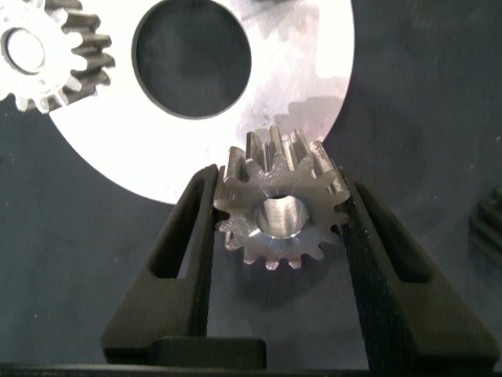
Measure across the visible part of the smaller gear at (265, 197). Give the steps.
Actual size ~ 3.9 cm
Endpoints: (216, 196), (344, 201)
Size in the image = sqrt((344 - 216)**2 + (201 - 196)**2) = 128 px
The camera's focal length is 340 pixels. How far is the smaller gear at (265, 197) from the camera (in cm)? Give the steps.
Depth = focal length * actual size / size in the image = 340 * 3.9 / 128 = 10.4 cm
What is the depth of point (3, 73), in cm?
11.9
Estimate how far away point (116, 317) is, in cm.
6.8
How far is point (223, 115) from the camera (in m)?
0.156
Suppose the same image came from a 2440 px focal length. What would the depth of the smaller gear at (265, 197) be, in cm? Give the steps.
Depth = focal length * actual size / size in the image = 2440 * 3.9 / 128 = 74.3 cm
